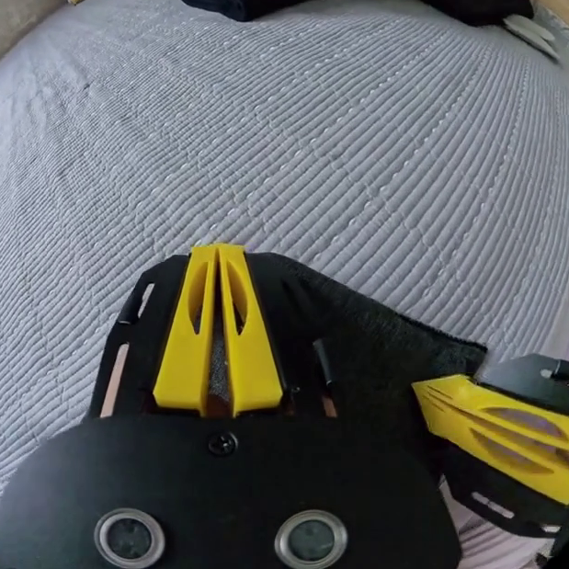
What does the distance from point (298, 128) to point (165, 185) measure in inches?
5.74

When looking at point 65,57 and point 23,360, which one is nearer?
point 23,360

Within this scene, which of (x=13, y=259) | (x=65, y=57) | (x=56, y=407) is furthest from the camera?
(x=65, y=57)

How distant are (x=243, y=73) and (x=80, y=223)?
0.908ft

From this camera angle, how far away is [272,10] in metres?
0.292

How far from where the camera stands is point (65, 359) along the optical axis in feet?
0.632

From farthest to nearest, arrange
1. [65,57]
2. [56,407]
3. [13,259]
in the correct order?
[65,57] → [13,259] → [56,407]

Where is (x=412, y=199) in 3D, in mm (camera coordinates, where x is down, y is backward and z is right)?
(-68, -205, 113)

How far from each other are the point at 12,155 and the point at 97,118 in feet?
0.821

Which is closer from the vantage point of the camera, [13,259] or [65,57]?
[13,259]

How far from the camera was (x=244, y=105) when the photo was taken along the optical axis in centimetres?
24.1

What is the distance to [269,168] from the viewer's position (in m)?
0.219

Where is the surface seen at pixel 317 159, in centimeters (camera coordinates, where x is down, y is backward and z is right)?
(-11.1, -22.0, 3.4)

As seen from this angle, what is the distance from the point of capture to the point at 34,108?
300mm

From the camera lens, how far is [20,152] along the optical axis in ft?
0.885

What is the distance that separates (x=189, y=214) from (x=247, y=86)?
0.180 metres

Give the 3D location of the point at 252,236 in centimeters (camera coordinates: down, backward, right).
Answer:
(-3.8, -20.7, -2.6)

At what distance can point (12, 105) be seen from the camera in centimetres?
32.6

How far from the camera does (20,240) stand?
0.748ft

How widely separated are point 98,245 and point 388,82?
376 mm

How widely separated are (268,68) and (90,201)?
0.913 ft

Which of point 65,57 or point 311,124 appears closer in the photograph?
point 311,124

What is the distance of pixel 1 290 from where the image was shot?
0.700 feet
